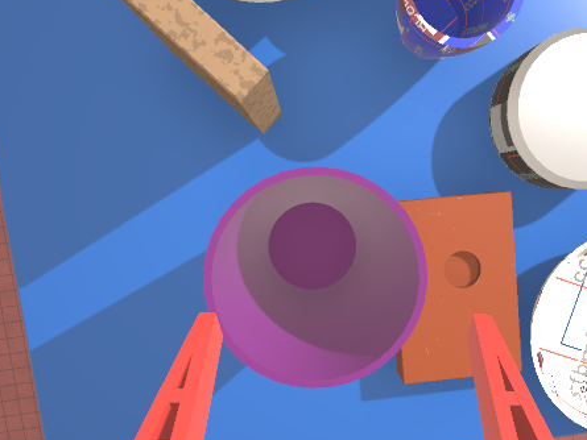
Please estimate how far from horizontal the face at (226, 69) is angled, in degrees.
0°
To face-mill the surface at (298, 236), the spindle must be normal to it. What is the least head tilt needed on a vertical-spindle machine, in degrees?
0°
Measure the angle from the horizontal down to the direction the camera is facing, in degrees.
86°
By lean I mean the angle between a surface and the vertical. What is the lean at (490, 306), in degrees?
90°
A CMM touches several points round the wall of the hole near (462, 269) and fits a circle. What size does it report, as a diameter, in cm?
2 centimeters
